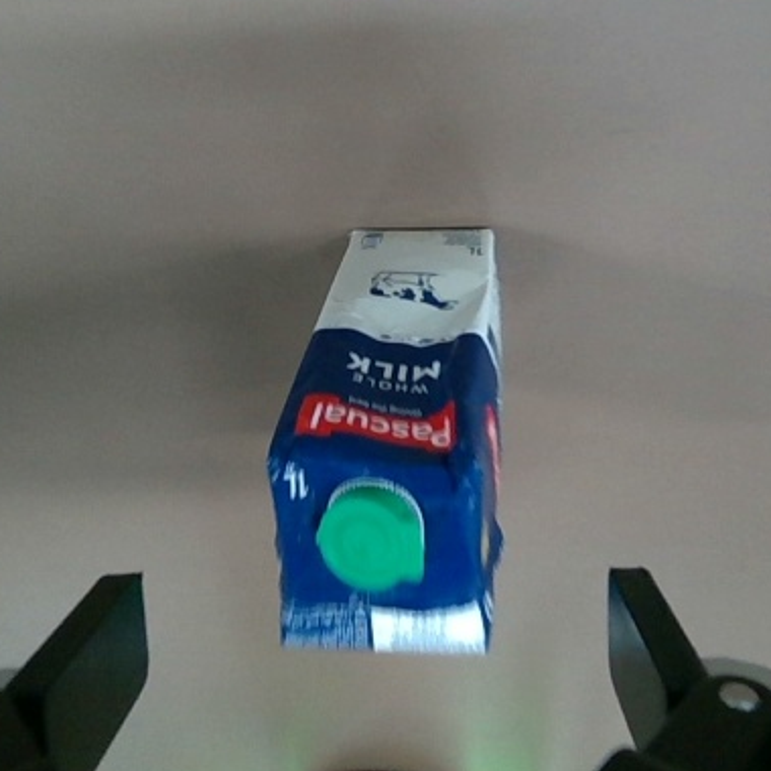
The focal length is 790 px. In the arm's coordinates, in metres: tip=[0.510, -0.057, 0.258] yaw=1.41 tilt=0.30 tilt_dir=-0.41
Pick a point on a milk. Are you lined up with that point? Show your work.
Milk: pixel (394, 457)
Where the gripper would land: (442, 207)
Error right in the picture ~ -0.006 m
Error up in the picture ~ -0.027 m
Picture right, in the arm's axes = (cos(yaw), sin(yaw)) = (cos(1.41), sin(1.41)) = (0.160, 0.987)
Picture up, in the arm's axes = (-sin(yaw), cos(yaw)) = (-0.987, 0.160)
Move = error right * picture right + error up * picture up = -0.006 * (0.160, 0.987) + (-0.027) * (-0.987, 0.160) = (0.026, -0.010) m
Target = tip + move = (0.510, -0.057) + (0.026, -0.010) = (0.536, -0.067) m
Length of the move = sqrt(0.026**2 + (-0.010)**2) = 0.028 m
Lined up (within 0.02 m)? 0.028 >= 0.02, so no
